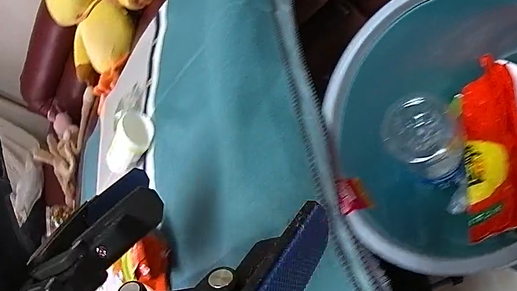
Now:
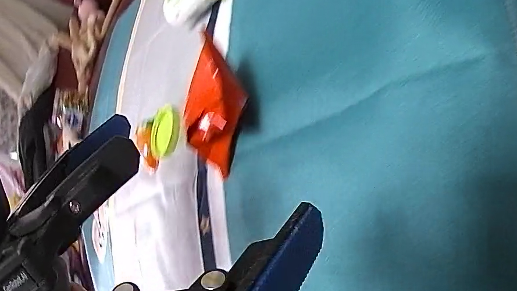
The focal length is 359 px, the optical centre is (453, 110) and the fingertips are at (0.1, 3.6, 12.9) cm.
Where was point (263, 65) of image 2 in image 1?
[174, 220]
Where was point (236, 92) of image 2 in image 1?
[157, 247]
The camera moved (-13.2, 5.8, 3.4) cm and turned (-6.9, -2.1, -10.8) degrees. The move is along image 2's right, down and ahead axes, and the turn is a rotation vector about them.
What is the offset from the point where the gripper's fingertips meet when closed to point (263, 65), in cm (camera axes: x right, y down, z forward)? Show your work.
Match in image 1: (174, 220)
Lens distortion: too large to triangulate
Depth ≈ 24.8 cm
Right of the camera ≈ -14.7 cm
Down from the camera ≈ -3.5 cm
From the fingertips = (right, down, depth) - fingertips = (-14.7, -3.5, 24.8) - (0.1, 3.6, 12.9) = (-14.8, -7.1, 11.9) cm
Would the fingertips close on that exact spot? no
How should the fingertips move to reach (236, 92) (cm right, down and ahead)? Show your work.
Match in image 1: (157, 247)
Lens distortion: too large to triangulate
Depth ≈ 21.4 cm
Right of the camera ≈ -14.9 cm
Down from the camera ≈ -1.2 cm
From the fingertips = (right, down, depth) - fingertips = (-14.9, -1.2, 21.4) - (0.1, 3.6, 12.9) = (-15.0, -4.8, 8.5) cm
Would the fingertips close on that exact spot? no
